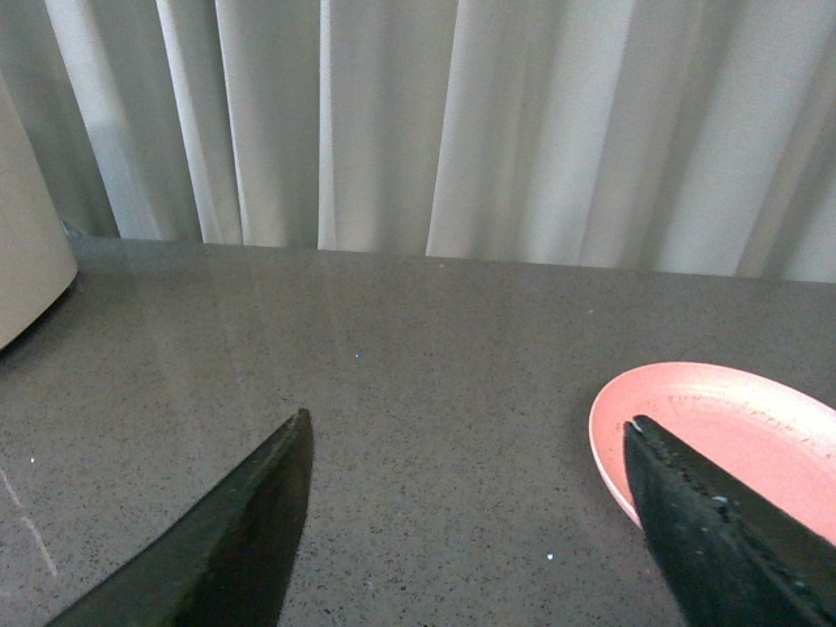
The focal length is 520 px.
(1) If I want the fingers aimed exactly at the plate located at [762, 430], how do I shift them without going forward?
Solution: The offset is 28.2 cm right and 22.8 cm down.
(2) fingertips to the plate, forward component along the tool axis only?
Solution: Roughly 25.3 cm.
